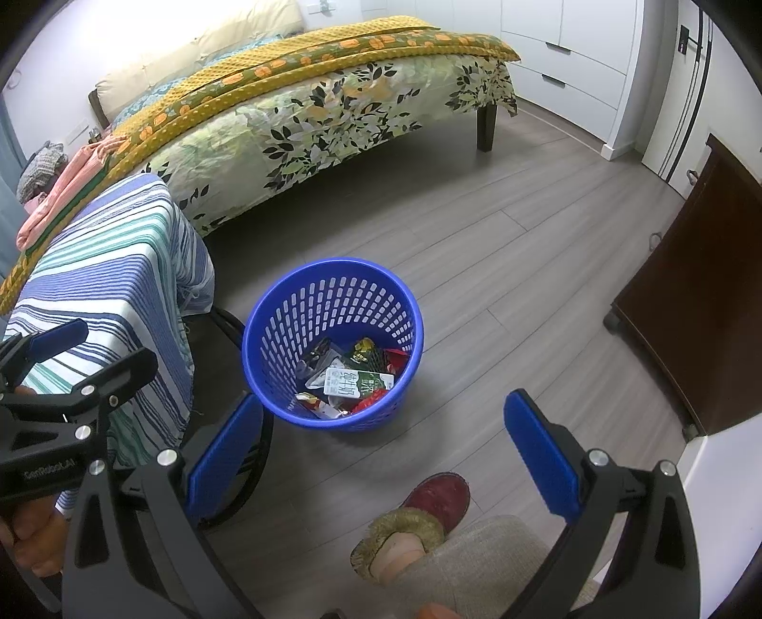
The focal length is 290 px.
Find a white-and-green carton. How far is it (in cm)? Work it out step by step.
Position in the image: (357, 384)
Opposite edges: (356, 399), (360, 370)
Apparent span = √((360 − 356)² + (399 − 370)²) = 29 px
Real span ≈ 5.1 cm
Distance = focal length × real span ÷ apparent span = 290 × 5.1 ÷ 29 = 51.0 cm
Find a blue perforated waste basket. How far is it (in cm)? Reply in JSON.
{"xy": [334, 295], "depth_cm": 50.9}
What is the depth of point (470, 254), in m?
0.750
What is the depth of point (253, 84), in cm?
44.9
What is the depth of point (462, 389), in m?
0.580
